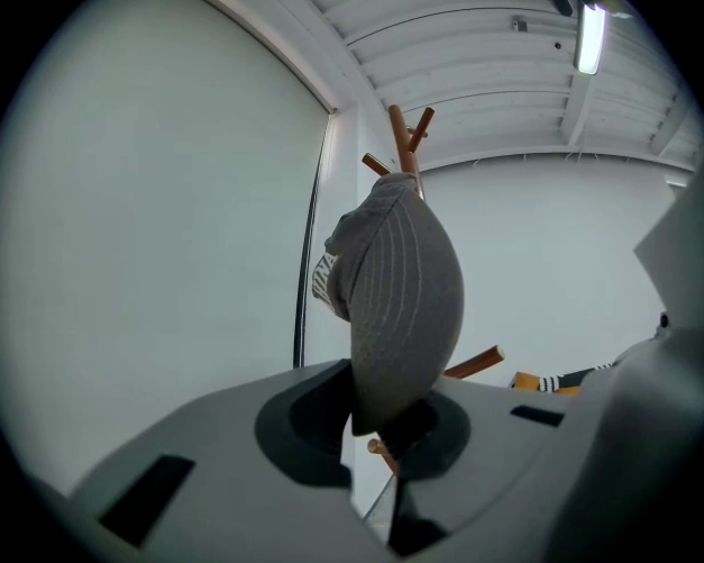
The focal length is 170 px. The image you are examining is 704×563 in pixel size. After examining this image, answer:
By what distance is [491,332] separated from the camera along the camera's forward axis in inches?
40.84

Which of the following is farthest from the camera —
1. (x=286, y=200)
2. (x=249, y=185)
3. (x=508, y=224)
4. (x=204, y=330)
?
(x=508, y=224)

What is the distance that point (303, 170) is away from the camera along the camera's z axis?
2.211 feet

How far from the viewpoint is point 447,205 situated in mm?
1370

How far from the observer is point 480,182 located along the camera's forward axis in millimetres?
1228

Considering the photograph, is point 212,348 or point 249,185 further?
point 249,185

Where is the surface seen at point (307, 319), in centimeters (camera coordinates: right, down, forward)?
(-17.6, 15.0, 64.1)

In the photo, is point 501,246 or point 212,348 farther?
point 501,246

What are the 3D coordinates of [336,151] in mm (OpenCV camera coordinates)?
(-82, -666, 734)

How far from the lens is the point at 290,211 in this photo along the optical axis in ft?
2.018

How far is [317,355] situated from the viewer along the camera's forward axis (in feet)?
1.940

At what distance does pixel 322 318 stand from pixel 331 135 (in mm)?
988

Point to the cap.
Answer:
(398, 290)

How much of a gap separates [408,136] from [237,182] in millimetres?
493

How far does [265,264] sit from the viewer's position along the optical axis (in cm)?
52.5

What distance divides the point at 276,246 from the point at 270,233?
0.052m

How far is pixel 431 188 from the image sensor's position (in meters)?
1.472

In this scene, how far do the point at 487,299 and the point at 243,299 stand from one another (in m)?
1.521
